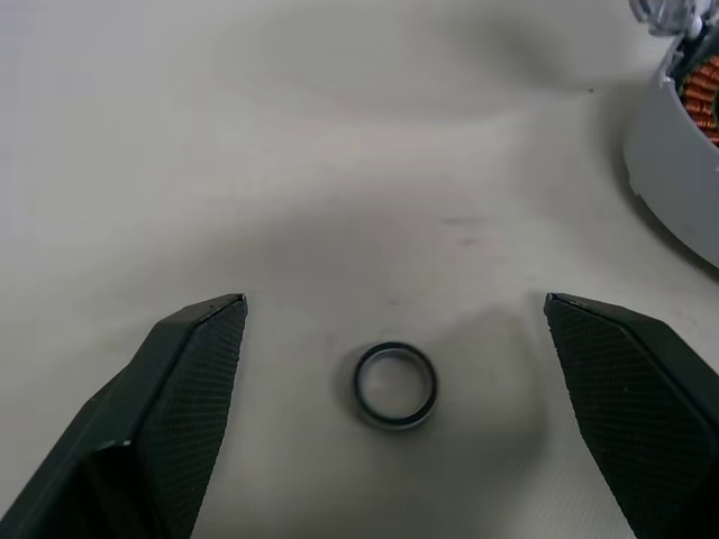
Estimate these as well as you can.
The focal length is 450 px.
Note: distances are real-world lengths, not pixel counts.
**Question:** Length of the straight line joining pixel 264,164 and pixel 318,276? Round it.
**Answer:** 5 centimeters

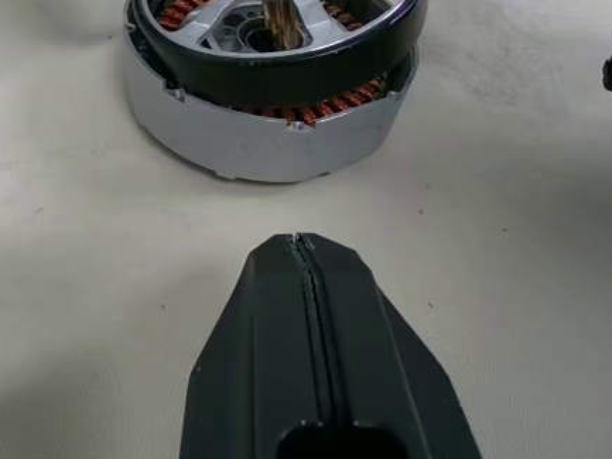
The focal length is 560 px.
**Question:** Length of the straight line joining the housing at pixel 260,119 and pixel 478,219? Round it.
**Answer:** 7 centimeters

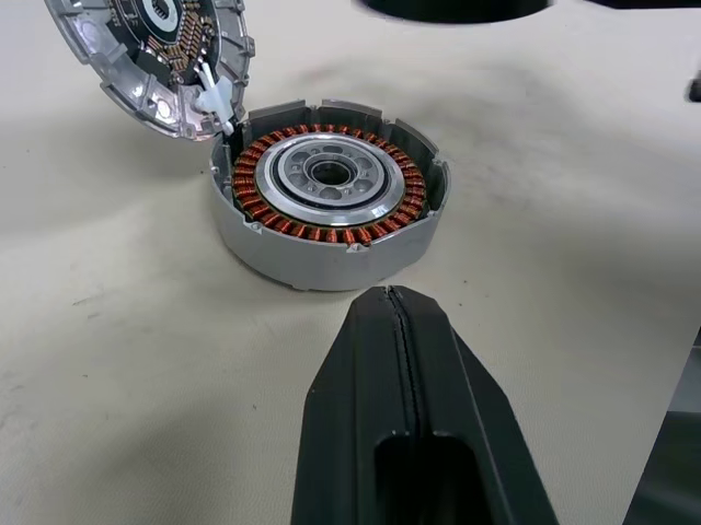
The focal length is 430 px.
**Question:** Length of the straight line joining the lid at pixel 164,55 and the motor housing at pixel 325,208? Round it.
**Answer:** 8 centimeters

